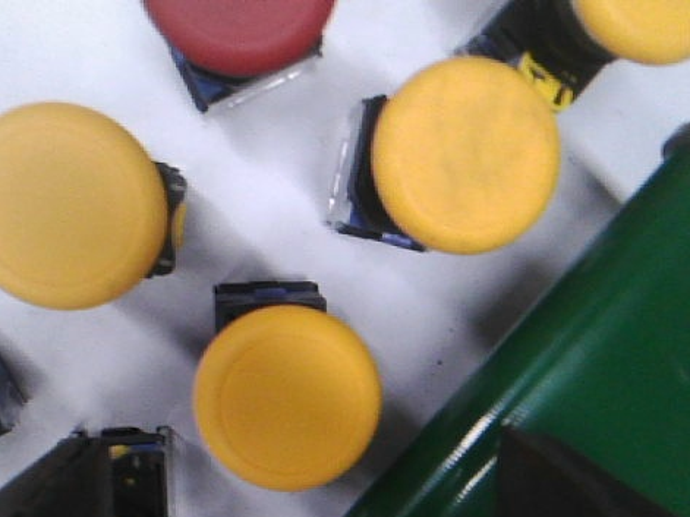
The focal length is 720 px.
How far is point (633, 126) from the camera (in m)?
0.223
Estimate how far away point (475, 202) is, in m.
0.144
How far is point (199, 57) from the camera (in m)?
0.135
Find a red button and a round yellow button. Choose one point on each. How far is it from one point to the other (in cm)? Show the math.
Red button: pixel (233, 37), depth ≈ 13.3 cm
Round yellow button: pixel (465, 142), depth ≈ 14.2 cm
Offset across the image ≈ 4.8 cm
Depth offset = 14.2 − 13.3 = 0.9 cm
Distance = √(offset across the image² + depth offset²) = √(4.8² + 0.9²) = 4.9 cm
